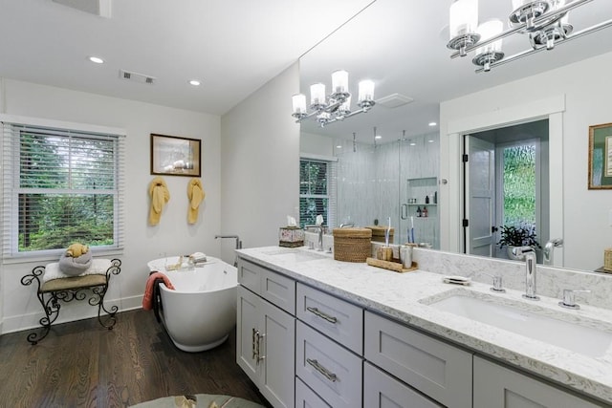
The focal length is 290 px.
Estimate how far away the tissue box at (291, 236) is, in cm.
244.3
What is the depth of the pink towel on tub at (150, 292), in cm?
264.6
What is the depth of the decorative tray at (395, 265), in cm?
159.9
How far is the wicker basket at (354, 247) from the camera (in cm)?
183.6
